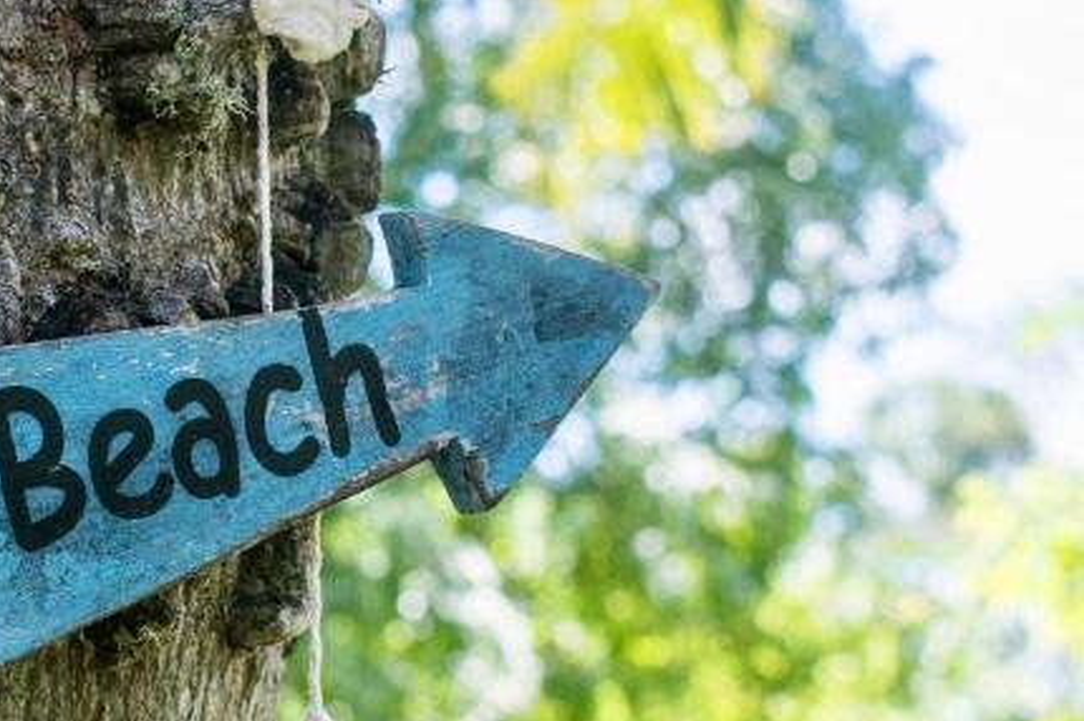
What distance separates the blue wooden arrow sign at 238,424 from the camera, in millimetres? 1056 millimetres
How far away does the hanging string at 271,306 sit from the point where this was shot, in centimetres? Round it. 109 centimetres
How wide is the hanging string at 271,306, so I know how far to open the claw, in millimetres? 3 millimetres
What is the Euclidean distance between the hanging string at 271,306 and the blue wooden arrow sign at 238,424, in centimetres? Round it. 5 centimetres
